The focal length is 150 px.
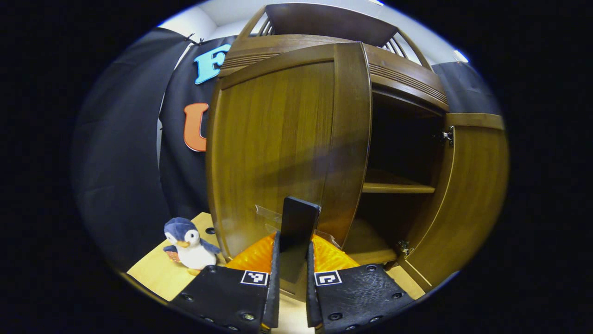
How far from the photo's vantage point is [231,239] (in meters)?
0.258

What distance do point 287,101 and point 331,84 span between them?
49mm

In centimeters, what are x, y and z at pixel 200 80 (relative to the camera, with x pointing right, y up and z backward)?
(-51.7, 54.3, -54.3)

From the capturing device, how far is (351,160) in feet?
0.368

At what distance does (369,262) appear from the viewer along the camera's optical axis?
0.299 meters

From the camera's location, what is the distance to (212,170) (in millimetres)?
236

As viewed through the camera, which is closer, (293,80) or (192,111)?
(293,80)

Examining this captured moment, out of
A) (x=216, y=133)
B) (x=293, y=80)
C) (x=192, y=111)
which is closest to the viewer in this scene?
(x=293, y=80)

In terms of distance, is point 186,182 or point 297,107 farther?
point 186,182

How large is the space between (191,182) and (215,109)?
66.1 cm

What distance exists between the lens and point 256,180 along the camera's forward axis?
0.600 feet

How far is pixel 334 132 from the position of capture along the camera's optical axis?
11.7 centimetres

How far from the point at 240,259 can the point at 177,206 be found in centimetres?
93.0

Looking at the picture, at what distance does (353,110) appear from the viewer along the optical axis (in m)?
0.106

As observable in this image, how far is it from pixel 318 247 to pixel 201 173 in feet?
2.514

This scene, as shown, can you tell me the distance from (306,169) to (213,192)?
0.669 feet

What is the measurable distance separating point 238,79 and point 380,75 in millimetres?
242

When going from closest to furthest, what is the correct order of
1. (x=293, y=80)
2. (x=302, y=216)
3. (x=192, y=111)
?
(x=302, y=216) → (x=293, y=80) → (x=192, y=111)

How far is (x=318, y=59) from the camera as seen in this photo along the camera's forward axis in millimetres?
108

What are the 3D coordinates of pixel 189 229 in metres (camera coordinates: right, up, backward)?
(-0.266, -0.172, -0.271)

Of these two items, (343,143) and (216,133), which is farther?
(216,133)

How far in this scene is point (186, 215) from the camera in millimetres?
701

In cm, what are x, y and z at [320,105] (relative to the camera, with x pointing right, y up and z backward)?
(2.2, 6.4, -12.0)
